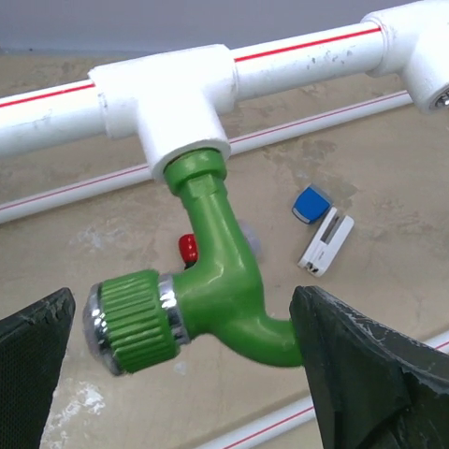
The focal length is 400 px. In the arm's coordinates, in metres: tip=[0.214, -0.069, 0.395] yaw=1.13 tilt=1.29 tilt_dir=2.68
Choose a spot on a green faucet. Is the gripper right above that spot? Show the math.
Green faucet: pixel (150, 309)
Going straight down, the gripper lands at: (190, 302)
Offset right in the picture ≈ -0.015 m
Offset up in the picture ≈ -0.003 m
Picture right, in the arm's axes = (cos(yaw), sin(yaw)) = (cos(1.13), sin(1.13)) = (0.427, 0.904)
Picture up, in the arm's axes = (-sin(yaw), cos(yaw)) = (-0.904, 0.427)
Move = offset right · picture right + offset up · picture up = -0.015 · (0.427, 0.904) + (-0.003) · (-0.904, 0.427) = (-0.004, -0.015) m
Target = tip + move = (0.214, -0.069) + (-0.004, -0.015) = (0.210, -0.084) m
Length of the move = √((-0.004)² + (-0.015)²) = 0.016 m
Lined up (within 0.02 m)? 0.016 < 0.02, so yes
